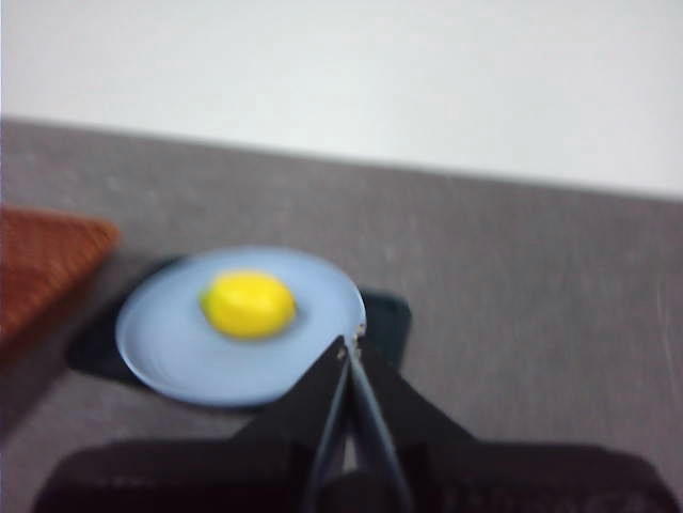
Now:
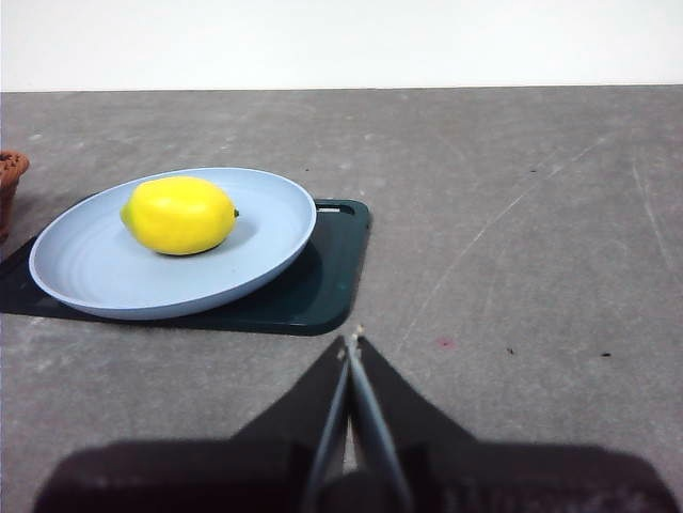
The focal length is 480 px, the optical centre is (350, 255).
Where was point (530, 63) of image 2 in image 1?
[572, 161]
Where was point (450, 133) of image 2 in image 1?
[490, 228]
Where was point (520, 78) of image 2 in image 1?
[560, 173]
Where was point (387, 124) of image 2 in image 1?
[431, 210]
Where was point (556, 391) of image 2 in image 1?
out of view
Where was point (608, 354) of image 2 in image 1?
hidden
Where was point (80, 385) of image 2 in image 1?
hidden
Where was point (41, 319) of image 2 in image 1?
[120, 386]
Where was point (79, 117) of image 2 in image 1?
[152, 165]
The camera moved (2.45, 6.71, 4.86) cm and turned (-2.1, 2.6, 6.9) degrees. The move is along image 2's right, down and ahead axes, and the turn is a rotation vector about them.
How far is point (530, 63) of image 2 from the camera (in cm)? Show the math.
Same point in image 1: (572, 161)
Lens distortion: small
With the camera's turn undone = (572, 161) rotated by (2.1, -2.6, -6.9) degrees = (534, 120)
Disparity in y = 120 - 63 = 57 px
Pixels from centre = 120 - 255 = -135 px
Depth = (focal length * move down - pixels from centre * move ahead) / disparity = (480 * 6.71 - (-135) * 4.86) / 57 = (3220.8 - (-656.1)) / 57 = 3876.9 / 57 = 68.0 cm
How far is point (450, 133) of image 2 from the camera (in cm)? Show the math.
Same point in image 1: (490, 228)
Lens distortion: small
With the camera's turn undone = (490, 228) rotated by (2.1, -2.6, -6.9) degrees = (462, 196)
Disparity in y = 196 - 133 = 63 px
Pixels from centre = 196 - 255 = -59 px
Depth = (focal length * move down - pixels from centre * move ahead) / disparity = (480 * 6.71 - (-59) * 4.86) / 63 = (3220.8 - (-286.74)) / 63 = 3507.54 / 63 = 55.7 cm
